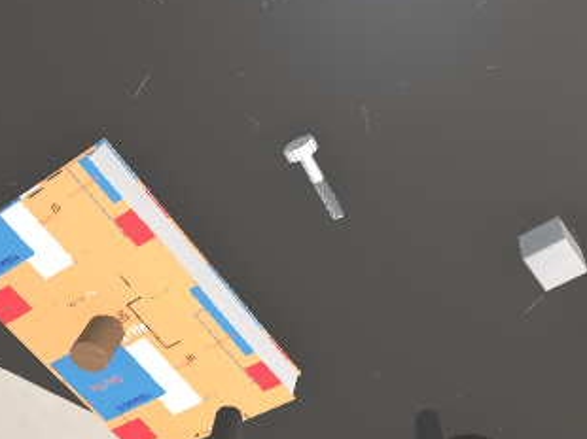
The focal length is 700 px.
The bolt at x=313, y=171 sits 41 cm from the camera.
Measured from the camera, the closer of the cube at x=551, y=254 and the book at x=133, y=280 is the cube.
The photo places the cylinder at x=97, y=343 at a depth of 45 cm.
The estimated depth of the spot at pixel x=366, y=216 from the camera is 43 cm.
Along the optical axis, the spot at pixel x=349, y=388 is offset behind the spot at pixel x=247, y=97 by 10 cm.
